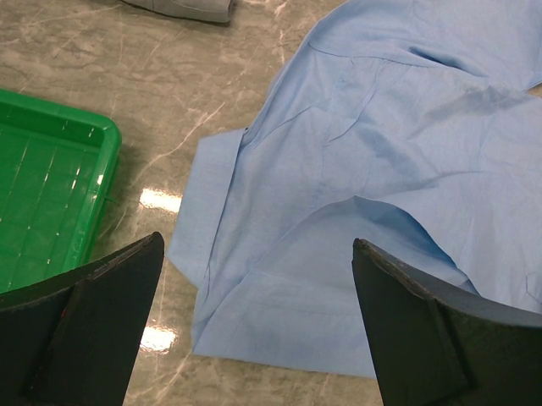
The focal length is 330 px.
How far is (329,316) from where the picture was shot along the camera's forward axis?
33.8cm

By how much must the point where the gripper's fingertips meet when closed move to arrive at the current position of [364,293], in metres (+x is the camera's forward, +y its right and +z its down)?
(-0.017, 0.044, 0.018)

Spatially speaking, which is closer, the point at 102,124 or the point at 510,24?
the point at 102,124

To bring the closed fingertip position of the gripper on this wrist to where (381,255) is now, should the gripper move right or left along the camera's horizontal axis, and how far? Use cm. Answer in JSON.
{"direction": "right", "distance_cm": 4.6}

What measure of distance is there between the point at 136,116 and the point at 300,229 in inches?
8.04

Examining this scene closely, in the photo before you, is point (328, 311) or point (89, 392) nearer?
point (89, 392)

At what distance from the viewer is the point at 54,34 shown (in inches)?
13.15

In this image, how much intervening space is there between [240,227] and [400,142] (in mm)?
208

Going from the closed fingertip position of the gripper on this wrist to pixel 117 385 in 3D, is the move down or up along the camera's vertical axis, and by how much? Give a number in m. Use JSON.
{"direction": "down", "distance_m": 0.042}

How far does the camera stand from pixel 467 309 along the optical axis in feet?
0.24

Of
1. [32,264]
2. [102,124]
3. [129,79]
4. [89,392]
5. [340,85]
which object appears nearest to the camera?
[89,392]

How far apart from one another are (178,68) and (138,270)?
28.8 centimetres

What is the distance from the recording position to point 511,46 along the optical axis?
0.41 metres

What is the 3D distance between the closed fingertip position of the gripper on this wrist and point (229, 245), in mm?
189

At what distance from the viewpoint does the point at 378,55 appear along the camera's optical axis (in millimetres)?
382

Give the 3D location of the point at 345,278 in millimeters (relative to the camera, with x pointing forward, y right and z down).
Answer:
(348, 80, 77)

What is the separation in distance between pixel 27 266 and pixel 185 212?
0.15 meters

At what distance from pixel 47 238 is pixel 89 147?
0.311 feet

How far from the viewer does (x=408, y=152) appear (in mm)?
380

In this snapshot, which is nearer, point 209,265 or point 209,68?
point 209,265

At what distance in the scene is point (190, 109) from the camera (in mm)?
346

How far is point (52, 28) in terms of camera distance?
0.33m

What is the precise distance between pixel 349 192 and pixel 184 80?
21.3 cm

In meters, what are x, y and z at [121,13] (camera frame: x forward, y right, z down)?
(0.348, -0.157, -0.203)

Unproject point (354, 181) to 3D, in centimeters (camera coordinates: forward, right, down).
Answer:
(36.4, 9.3, -2.6)

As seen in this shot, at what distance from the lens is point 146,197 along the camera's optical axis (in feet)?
1.07

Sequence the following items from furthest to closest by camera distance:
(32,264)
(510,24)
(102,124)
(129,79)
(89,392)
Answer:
1. (510,24)
2. (129,79)
3. (32,264)
4. (102,124)
5. (89,392)
